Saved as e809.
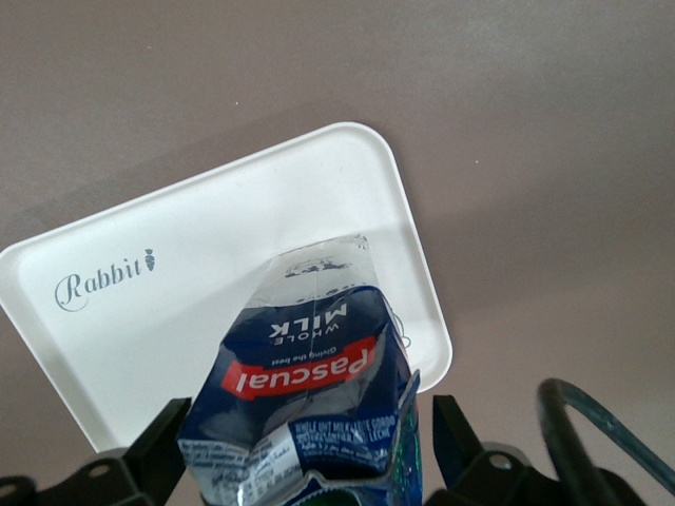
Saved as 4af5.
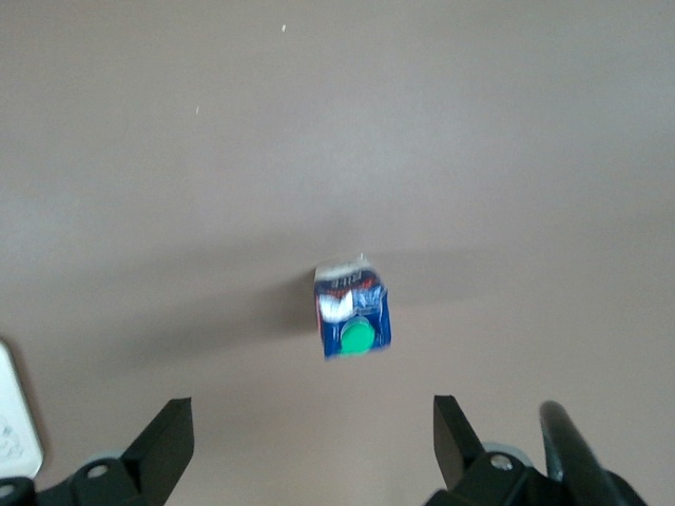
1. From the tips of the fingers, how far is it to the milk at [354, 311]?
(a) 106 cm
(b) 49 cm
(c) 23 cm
c
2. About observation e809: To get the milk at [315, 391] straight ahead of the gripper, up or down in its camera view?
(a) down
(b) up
b
